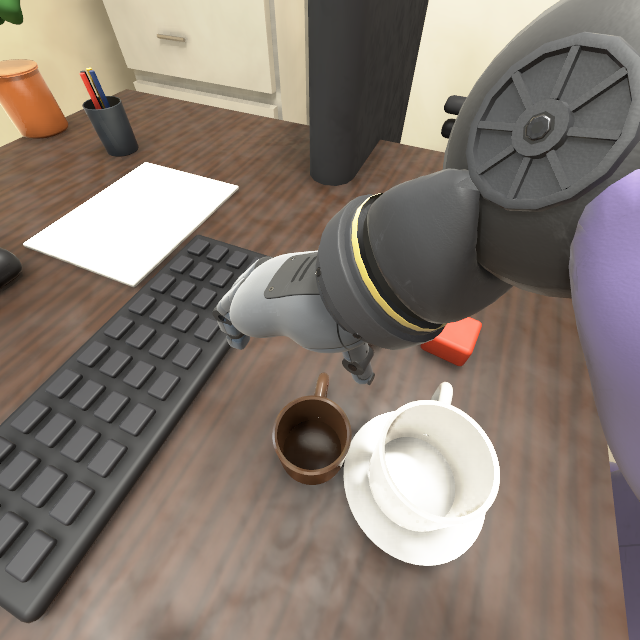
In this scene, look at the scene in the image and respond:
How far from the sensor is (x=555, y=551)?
11.18 inches

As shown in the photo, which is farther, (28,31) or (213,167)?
(28,31)

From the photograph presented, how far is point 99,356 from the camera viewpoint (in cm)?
36.7

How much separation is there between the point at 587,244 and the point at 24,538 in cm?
41.0

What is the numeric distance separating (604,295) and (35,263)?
652mm

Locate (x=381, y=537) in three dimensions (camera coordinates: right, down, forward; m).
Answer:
(0.053, 0.189, 0.283)

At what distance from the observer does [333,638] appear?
0.249 meters

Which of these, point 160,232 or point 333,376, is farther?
point 160,232

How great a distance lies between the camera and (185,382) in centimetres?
35.7

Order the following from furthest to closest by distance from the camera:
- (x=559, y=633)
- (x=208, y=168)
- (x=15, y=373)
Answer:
(x=208, y=168) > (x=15, y=373) > (x=559, y=633)

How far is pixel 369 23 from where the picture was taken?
0.466 metres

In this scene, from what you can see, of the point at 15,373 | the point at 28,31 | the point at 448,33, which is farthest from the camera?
the point at 28,31

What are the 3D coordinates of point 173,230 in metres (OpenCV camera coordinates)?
(-0.238, -0.146, 0.531)

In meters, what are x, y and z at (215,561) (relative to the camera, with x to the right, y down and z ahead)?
(-0.089, 0.205, 0.277)

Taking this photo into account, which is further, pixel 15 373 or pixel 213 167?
pixel 213 167

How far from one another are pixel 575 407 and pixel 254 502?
359 mm

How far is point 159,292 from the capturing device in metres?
0.429

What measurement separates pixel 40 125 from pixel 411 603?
104.7cm

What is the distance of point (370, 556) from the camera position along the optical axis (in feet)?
0.919

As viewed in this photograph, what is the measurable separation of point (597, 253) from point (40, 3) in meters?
2.356

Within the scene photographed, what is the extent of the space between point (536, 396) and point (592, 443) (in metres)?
0.064

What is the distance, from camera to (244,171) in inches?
25.99

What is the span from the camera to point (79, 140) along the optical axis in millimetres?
732
